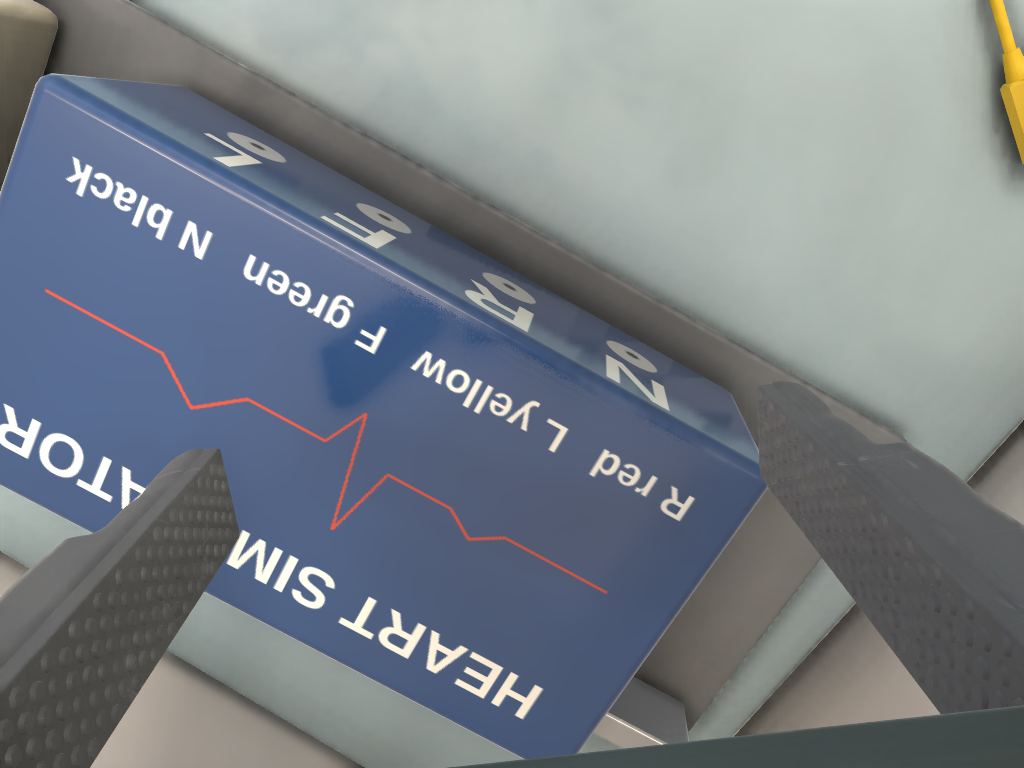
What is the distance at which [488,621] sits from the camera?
27.1 cm

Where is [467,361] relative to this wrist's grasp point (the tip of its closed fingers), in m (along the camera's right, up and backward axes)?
(-0.008, 0.026, -0.039)

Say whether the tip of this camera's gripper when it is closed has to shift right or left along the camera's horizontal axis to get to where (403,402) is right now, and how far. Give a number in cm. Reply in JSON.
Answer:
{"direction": "left", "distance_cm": 2.7}

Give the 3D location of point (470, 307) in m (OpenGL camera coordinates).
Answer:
(-0.012, 0.022, -0.244)

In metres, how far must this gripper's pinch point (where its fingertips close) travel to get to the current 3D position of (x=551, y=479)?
0.051

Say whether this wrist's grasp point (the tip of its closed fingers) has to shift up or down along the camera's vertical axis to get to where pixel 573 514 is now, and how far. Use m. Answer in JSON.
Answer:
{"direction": "down", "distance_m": 0.020}

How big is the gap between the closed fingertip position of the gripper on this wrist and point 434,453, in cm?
5.2

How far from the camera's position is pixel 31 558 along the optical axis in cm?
39.2

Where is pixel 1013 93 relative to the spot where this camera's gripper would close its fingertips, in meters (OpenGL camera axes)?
(0.174, 0.117, -0.079)

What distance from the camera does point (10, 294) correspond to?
255 mm

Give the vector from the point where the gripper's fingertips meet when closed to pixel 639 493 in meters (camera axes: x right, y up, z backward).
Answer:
(0.043, -0.014, -0.046)

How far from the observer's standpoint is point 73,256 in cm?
24.9

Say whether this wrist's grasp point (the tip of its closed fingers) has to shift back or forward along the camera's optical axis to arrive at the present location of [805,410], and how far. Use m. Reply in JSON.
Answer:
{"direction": "back", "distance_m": 0.027}

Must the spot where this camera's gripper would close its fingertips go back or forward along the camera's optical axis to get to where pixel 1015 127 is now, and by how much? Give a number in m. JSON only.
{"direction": "forward", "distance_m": 0.085}

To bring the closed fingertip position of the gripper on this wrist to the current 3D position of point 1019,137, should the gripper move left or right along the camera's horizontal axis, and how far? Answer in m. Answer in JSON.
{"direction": "right", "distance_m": 0.179}

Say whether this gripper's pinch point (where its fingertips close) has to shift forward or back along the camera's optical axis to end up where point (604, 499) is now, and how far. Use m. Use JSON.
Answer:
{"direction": "forward", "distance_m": 0.047}

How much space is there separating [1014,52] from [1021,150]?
0.108 feet

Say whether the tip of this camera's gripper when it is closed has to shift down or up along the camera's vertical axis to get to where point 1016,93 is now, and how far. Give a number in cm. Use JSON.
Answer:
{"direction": "up", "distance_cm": 11.7}
